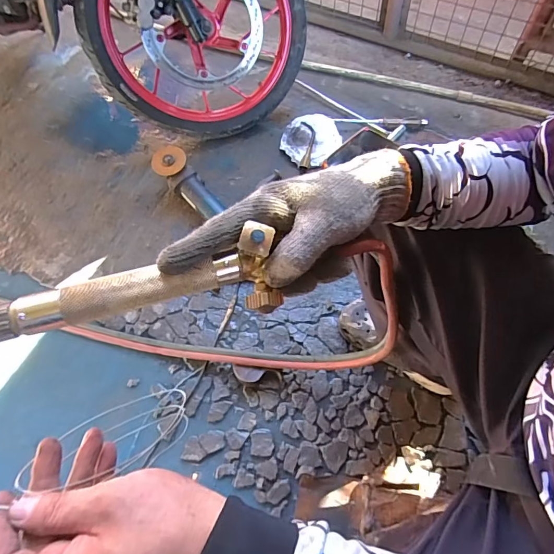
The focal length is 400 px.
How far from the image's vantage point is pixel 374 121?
110.2 centimetres

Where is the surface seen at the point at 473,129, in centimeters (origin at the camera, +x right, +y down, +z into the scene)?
(57.0, -43.0, 108.3)

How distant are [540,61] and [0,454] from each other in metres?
1.645

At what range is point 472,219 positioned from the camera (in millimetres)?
384

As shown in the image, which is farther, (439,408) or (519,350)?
(439,408)

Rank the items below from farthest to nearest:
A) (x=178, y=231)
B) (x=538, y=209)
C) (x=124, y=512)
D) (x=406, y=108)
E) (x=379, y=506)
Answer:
(x=406, y=108), (x=178, y=231), (x=379, y=506), (x=538, y=209), (x=124, y=512)

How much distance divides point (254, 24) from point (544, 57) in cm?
88.0

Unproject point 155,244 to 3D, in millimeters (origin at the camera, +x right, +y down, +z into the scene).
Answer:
(-285, -86, 987)

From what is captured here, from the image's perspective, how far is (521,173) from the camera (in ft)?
1.191

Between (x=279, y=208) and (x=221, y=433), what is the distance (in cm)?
60.7

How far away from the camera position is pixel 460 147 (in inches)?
14.32

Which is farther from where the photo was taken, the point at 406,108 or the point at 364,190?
the point at 406,108

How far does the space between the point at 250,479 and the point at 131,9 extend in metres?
0.980

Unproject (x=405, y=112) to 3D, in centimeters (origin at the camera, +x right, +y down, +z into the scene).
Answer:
(38.0, -48.8, 110.9)

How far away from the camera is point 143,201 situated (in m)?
1.046

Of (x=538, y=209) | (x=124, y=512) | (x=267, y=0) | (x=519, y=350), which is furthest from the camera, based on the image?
(x=267, y=0)

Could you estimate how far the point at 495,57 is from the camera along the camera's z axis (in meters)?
1.148

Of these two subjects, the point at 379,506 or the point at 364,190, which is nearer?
the point at 364,190

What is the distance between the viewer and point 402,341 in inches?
26.84

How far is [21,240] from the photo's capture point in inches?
40.42

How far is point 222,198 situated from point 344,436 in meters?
0.595

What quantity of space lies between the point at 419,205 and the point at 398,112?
901mm

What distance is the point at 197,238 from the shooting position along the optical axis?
0.952 feet
